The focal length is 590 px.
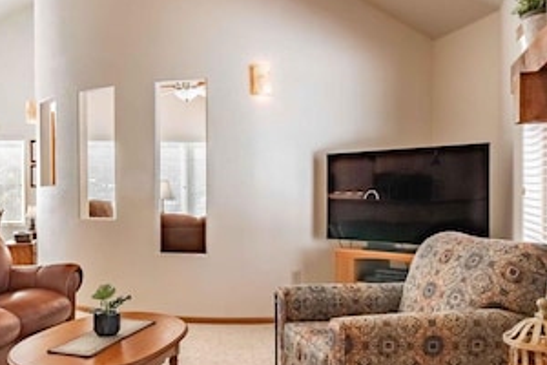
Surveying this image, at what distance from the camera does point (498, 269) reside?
8.84 ft

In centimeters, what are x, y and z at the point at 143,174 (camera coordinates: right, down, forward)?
(-123, -8, 543)

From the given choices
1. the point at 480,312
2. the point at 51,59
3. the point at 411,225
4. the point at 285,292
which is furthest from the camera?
the point at 51,59

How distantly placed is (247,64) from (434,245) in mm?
2794

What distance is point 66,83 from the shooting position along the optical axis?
18.5ft

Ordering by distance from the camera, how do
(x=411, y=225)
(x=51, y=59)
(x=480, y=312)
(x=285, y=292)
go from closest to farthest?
(x=480, y=312)
(x=285, y=292)
(x=411, y=225)
(x=51, y=59)

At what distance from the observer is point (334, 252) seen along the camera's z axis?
211 inches

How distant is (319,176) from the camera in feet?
18.1

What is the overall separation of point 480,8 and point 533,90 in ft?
10.8

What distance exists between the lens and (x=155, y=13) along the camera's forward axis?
5462mm

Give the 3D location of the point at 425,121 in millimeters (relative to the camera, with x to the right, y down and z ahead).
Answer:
(1319, -528, 5818)

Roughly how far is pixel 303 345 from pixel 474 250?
89cm

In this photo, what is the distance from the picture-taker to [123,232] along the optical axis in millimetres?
5447

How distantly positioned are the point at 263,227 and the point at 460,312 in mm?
2960

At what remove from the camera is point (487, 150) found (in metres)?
4.50

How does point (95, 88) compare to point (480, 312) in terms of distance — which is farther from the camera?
point (95, 88)

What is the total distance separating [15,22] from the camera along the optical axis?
9.00 m

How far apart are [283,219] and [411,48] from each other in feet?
6.30

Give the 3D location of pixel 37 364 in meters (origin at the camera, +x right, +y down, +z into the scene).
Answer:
(-1.02, 0.79, 2.37)

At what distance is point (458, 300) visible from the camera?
9.10ft

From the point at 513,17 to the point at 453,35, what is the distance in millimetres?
1102

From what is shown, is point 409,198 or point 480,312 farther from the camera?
point 409,198

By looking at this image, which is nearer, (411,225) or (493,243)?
(493,243)
